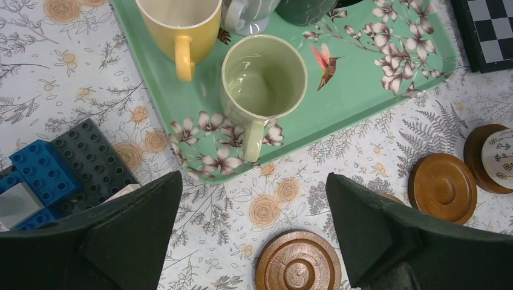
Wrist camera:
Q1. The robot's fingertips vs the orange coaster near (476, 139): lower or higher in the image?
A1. Lower.

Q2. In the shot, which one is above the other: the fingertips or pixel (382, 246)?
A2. The fingertips.

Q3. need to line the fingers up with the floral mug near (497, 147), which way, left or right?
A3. Right.

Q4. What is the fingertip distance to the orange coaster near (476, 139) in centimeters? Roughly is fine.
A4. 42 cm.

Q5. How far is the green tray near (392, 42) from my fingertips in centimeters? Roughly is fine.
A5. 38 cm.

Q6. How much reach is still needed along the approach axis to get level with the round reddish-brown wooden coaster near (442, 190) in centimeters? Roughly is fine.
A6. 12 cm.

